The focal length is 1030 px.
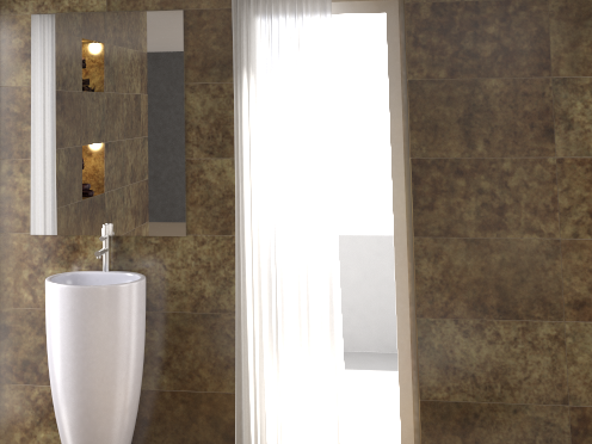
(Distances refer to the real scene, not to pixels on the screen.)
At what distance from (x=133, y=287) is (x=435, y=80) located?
5.44 ft

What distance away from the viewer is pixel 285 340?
4964 millimetres

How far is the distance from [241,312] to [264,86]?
1043 millimetres

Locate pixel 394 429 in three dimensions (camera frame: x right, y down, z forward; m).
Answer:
(0.50, 1.05, 5.89)

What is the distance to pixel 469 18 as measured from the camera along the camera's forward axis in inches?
188

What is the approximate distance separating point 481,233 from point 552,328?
50cm

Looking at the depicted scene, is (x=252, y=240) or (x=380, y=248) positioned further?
(x=380, y=248)

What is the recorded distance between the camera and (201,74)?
4.90 metres

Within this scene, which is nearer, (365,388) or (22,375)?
(22,375)

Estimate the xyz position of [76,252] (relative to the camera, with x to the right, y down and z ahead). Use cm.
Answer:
(-105, 15, 504)

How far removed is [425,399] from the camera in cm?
499

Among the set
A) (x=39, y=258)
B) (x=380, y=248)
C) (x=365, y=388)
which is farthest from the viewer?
(x=380, y=248)

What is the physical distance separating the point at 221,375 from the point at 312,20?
1.70 m

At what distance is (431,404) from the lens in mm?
4987

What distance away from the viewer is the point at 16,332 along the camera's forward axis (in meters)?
5.11

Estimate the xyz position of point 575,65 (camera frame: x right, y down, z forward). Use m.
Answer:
(1.26, -0.71, 4.77)

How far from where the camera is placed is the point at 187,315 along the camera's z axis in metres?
5.03

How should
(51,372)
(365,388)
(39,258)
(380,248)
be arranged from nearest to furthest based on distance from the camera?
(51,372) < (39,258) < (365,388) < (380,248)

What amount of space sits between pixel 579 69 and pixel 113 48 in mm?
2158

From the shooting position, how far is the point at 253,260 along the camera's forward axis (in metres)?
4.95

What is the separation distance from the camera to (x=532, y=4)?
475 cm

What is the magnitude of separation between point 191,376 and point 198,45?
154cm
